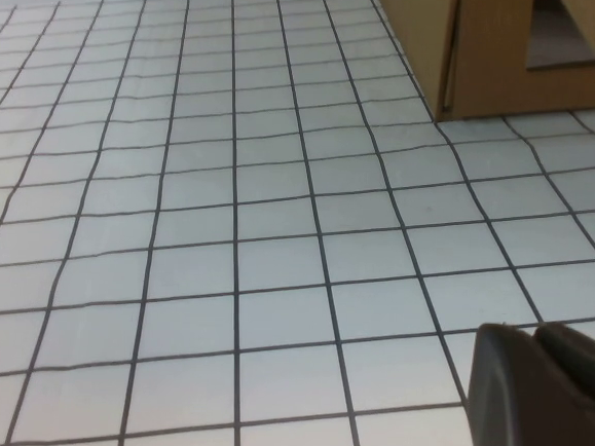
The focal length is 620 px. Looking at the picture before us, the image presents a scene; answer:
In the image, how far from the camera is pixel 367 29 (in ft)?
1.963

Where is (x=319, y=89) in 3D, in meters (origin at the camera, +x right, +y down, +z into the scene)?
(0.017, -0.107, 0.506)

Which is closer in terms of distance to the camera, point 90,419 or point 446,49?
point 90,419

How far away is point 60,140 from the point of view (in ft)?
1.547

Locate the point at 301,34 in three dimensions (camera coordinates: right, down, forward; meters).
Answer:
(0.004, -0.179, 0.600)

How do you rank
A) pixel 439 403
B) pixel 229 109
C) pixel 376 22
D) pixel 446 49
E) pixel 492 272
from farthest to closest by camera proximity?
pixel 376 22
pixel 229 109
pixel 446 49
pixel 492 272
pixel 439 403

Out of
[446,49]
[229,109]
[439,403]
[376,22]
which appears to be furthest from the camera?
[376,22]

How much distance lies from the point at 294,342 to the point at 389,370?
0.047 meters

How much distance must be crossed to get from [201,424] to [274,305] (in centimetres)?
7.4

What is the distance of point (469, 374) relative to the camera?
0.900ft

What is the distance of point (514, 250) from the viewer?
337 mm

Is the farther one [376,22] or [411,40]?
[376,22]

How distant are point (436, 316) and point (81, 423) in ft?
0.554

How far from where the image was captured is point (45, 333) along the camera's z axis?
0.313 meters

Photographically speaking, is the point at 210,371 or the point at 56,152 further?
the point at 56,152

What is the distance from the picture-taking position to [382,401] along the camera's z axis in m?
0.267

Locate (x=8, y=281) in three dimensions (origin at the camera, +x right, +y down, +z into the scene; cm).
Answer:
(-16.0, 3.2, 34.7)

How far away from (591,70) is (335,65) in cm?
20.3

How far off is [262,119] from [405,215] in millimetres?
157

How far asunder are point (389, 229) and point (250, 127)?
6.18 inches

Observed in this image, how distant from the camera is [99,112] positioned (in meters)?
0.504

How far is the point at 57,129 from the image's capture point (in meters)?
0.486

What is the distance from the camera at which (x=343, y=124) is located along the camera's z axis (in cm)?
45.8
